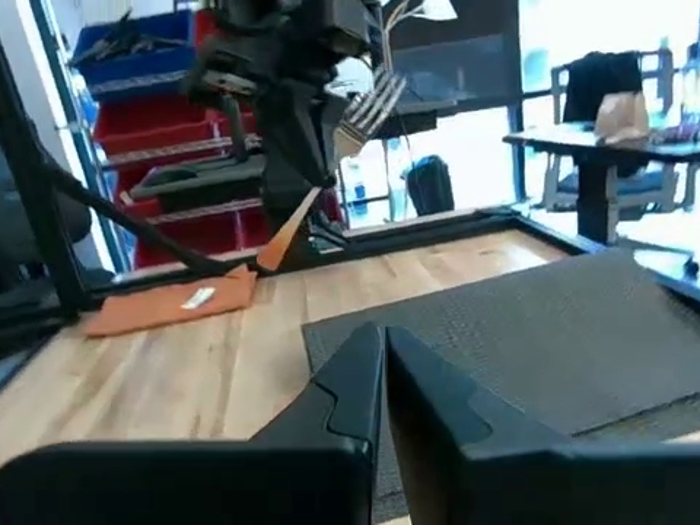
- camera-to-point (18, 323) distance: 729 mm.
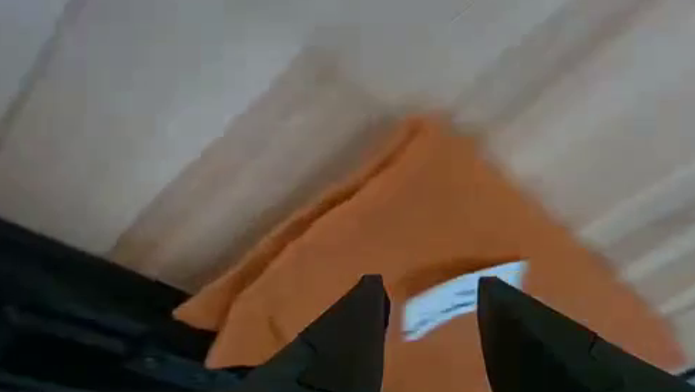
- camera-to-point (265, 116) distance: 131 mm.
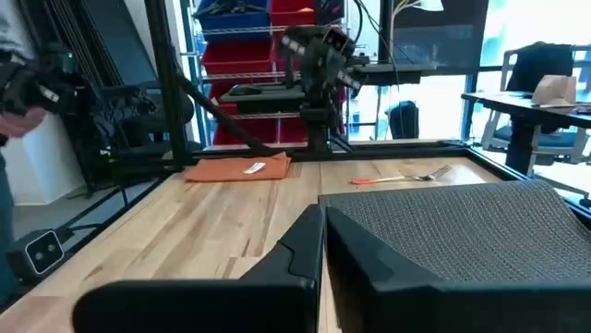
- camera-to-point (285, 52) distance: 592 mm.
